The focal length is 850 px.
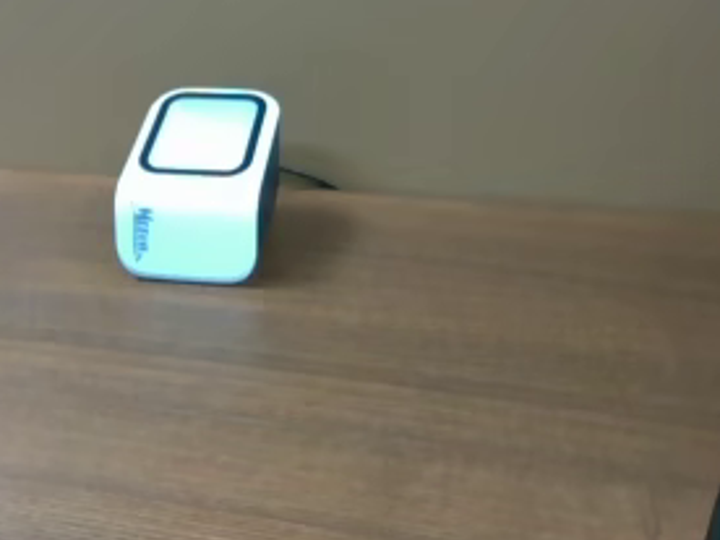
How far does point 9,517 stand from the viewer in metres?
0.348

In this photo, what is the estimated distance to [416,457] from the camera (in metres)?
0.386

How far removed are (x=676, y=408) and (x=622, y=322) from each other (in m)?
0.076

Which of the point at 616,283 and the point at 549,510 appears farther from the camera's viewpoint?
the point at 616,283

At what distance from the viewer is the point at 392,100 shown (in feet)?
1.982

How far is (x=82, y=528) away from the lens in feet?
1.127

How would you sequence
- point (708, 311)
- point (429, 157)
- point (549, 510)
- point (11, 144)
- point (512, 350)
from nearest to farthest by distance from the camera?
point (549, 510) → point (512, 350) → point (708, 311) → point (429, 157) → point (11, 144)

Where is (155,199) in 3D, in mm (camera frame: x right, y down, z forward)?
(-122, -42, 496)

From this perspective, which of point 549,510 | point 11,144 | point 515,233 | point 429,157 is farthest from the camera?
point 11,144

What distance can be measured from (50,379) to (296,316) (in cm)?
13.8

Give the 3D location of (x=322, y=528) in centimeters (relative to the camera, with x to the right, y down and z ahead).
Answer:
(-1.6, 10.4, 34.9)

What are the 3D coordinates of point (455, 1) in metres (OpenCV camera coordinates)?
(0.063, -0.181, 0.563)

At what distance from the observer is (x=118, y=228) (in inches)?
19.85

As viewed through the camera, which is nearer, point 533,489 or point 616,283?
point 533,489

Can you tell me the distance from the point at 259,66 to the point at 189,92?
6.5 cm

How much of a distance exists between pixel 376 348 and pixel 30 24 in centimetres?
37.5

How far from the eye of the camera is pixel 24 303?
1.621ft

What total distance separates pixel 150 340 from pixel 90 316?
0.047 metres

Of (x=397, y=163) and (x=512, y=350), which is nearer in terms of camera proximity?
(x=512, y=350)

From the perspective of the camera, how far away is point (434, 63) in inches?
23.10

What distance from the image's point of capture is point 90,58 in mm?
618

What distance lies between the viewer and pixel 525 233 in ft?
1.904

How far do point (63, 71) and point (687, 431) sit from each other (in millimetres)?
492
